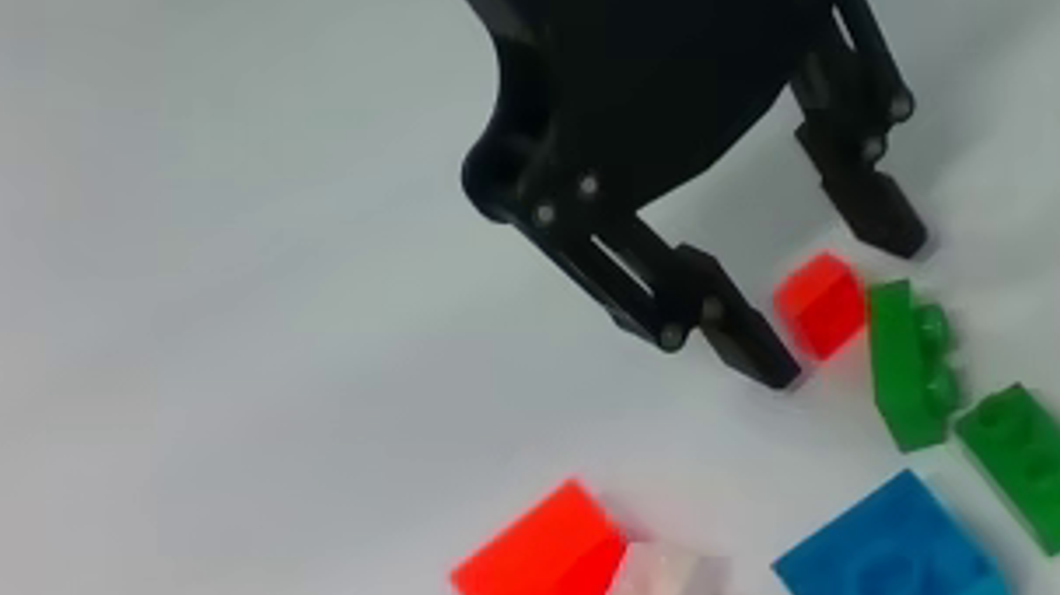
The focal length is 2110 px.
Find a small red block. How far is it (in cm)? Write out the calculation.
Position in the image: (816, 302)
Opposite edges: (798, 270), (851, 344)
Apparent span = √((851 − 798)² + (344 − 270)²) = 91 px
True span ≈ 1.9 cm
Distance = focal length × true span ÷ apparent span = 2110 × 1.9 ÷ 91 = 44.1 cm
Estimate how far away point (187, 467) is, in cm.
50.3
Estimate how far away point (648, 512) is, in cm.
42.9
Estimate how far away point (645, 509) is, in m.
0.43
